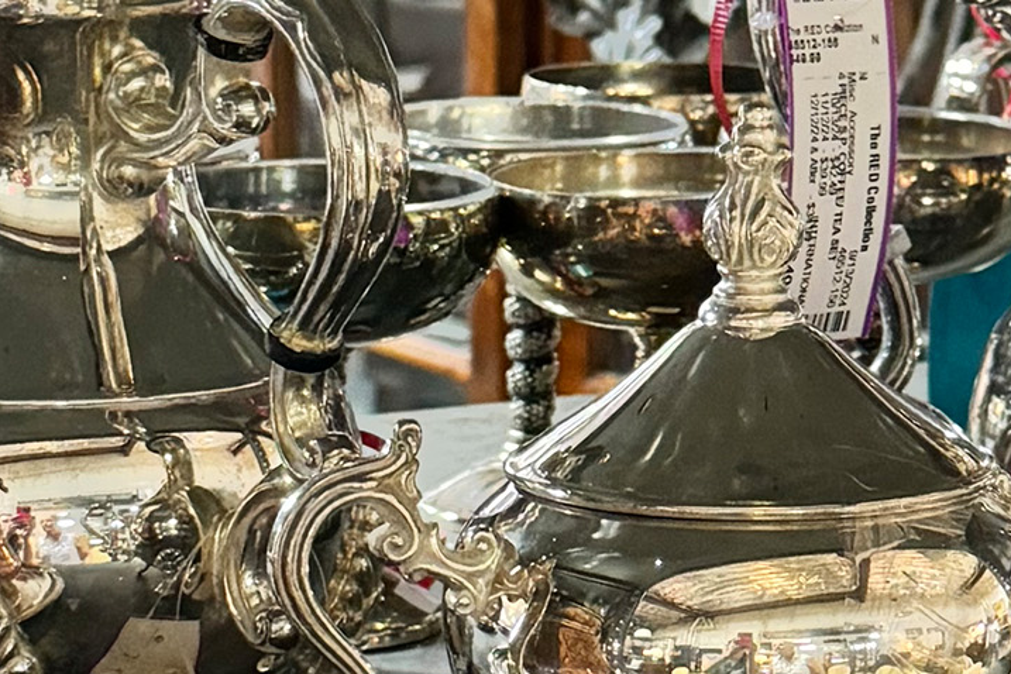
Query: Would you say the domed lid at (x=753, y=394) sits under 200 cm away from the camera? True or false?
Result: True
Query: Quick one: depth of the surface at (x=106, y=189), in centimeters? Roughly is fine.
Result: Approximately 84 cm
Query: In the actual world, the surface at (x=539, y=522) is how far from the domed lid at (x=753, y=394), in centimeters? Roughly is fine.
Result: Approximately 5 cm
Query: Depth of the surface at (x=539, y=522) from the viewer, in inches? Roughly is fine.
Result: Approximately 30 in
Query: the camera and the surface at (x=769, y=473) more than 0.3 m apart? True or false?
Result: True
